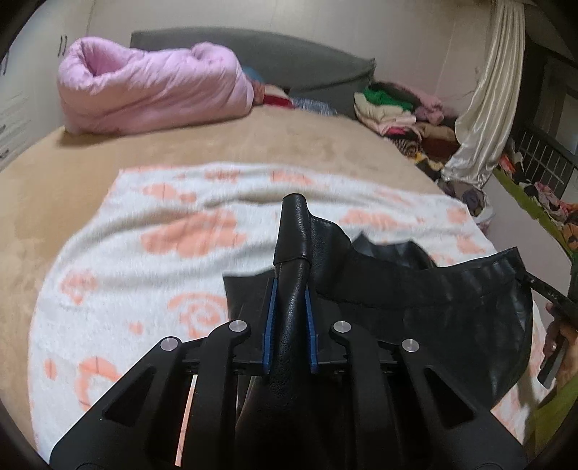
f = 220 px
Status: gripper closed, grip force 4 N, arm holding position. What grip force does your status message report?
4 N
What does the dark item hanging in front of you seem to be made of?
It seems to be made of a soft, slightly shiny black fabric.
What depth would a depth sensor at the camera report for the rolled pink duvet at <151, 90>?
I'd say 50.4 centimeters.
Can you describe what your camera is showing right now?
A dark garment is held up by my gripper above a bed with a white and peach patterned cloth, with a rolled pink bundle and piles of folded fabric behind it and part of a person's hand at the right edge.
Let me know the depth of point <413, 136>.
Looks like 137.6 centimeters.
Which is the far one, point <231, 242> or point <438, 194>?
My answer is point <438, 194>.
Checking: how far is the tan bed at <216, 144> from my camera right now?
Its depth is about 58.9 centimeters.
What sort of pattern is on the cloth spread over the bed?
It is white with scattered peach-coloured patches and small grey marks.
